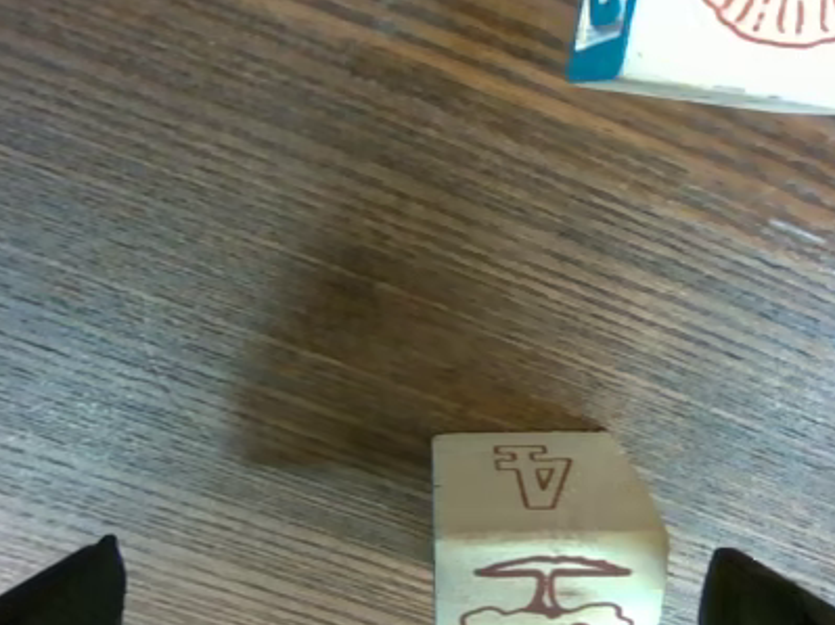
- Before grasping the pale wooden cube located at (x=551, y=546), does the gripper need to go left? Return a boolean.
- false
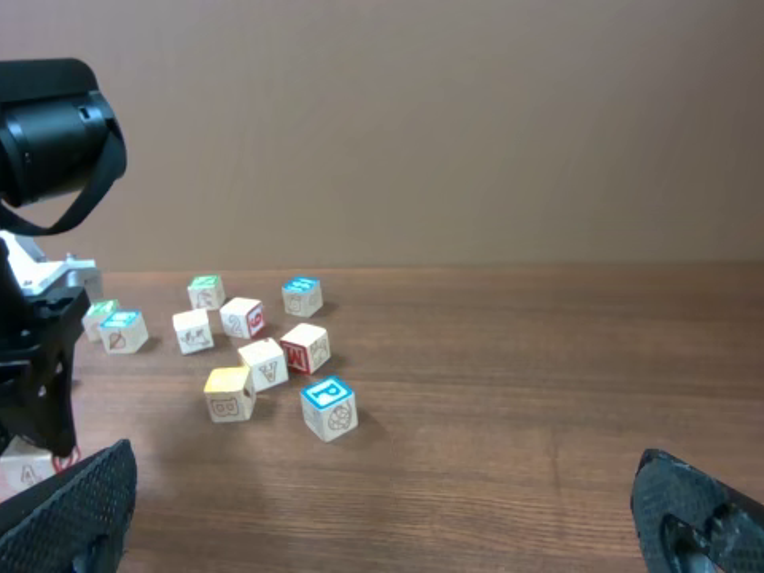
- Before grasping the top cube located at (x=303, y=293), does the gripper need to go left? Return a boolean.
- true
